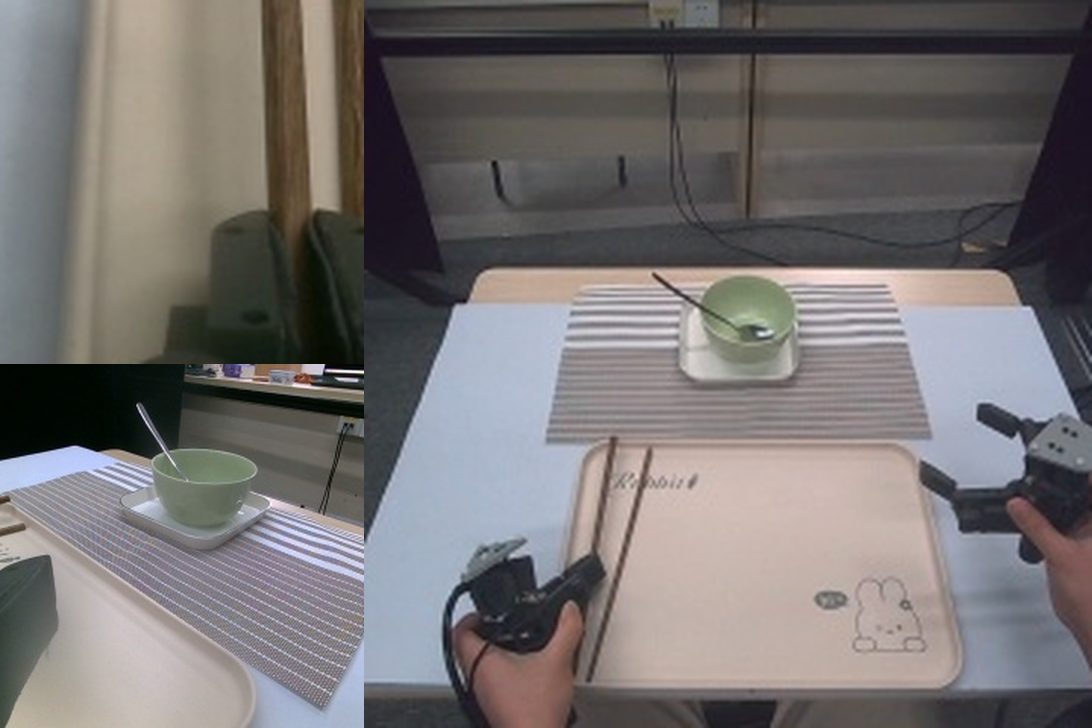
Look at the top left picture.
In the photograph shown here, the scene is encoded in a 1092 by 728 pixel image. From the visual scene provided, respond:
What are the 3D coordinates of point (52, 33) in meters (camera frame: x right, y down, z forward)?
(-0.023, -0.027, 0.129)

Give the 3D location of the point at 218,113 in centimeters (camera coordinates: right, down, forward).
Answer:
(0.7, -1.3, 13.5)

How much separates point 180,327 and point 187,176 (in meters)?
0.045

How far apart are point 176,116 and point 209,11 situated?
3.3cm

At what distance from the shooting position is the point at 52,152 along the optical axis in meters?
0.116

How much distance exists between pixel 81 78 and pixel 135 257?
0.106 feet

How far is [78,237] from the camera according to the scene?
0.108m

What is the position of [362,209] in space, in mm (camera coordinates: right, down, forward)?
(35, 5, 132)

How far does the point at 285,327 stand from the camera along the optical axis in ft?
0.252

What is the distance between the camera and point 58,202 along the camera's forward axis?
4.41 inches

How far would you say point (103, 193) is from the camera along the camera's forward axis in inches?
4.54

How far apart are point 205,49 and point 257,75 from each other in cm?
1.3

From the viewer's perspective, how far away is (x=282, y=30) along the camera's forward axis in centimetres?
13.1

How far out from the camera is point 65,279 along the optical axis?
0.345ft

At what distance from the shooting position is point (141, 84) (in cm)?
13.1

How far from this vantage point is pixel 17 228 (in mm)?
107
